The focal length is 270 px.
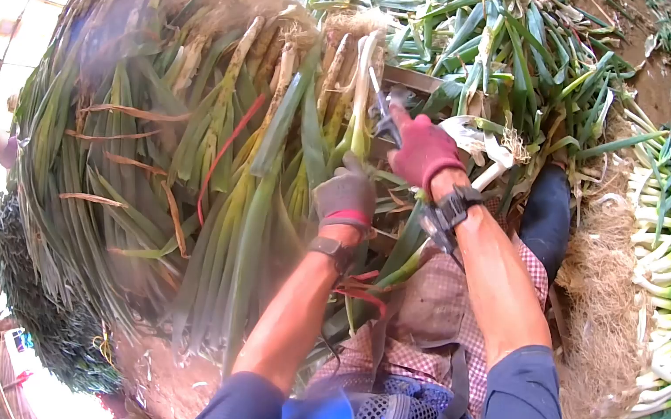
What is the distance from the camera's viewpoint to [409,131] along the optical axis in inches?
13.28

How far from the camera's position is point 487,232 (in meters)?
0.26

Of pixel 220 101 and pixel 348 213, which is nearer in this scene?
pixel 348 213

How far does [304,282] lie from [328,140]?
0.837 ft

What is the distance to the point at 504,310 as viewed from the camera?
21.8cm

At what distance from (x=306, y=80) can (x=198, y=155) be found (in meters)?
0.24

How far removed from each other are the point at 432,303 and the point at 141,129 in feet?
1.86

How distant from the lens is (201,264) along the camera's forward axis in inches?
17.74

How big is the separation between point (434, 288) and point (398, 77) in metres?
0.40

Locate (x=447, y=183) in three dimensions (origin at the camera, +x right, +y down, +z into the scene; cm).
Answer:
(13.2, -3.1, 29.8)

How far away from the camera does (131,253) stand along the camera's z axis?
1.256ft

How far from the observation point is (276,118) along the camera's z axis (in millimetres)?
438

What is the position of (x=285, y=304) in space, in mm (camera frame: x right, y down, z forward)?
(-60, 115, 308)

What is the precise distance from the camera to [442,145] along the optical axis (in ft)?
1.06

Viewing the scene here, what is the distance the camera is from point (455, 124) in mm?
460

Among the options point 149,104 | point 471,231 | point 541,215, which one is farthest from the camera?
point 541,215

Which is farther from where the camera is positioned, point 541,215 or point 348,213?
point 541,215

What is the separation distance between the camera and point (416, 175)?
32.5 centimetres

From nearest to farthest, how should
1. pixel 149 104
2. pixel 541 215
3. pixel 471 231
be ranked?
pixel 471 231
pixel 149 104
pixel 541 215

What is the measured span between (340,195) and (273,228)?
0.14 m

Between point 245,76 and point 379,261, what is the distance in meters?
0.46

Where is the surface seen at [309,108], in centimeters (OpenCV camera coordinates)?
(-4.4, -17.7, 45.1)
